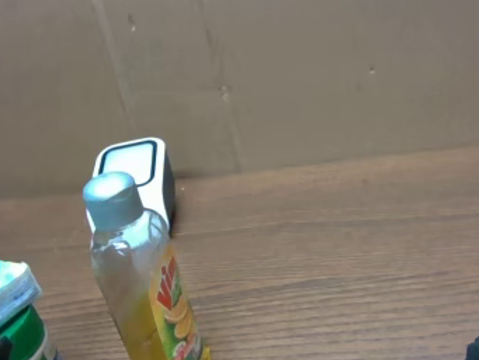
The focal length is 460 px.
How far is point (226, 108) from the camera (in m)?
0.619
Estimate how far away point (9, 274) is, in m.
0.268
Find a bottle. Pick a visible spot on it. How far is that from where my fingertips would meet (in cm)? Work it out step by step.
Where the fingertips would meet: pixel (246, 358), depth ≈ 9.5 cm
Bottle: pixel (134, 262), depth ≈ 26.2 cm
Forward = object depth - fingertip depth = 26.2 - 9.5 = 16.7 cm
Right of the fingertips ≈ -6.5 cm
Down from the fingertips ≈ 0.6 cm
Straight-line distance = sqrt(forward^2 + right^2 + down^2) = sqrt(16.7^2 + (-6.5)^2 + 0.6^2) = 17.9 cm
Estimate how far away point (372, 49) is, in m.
0.549
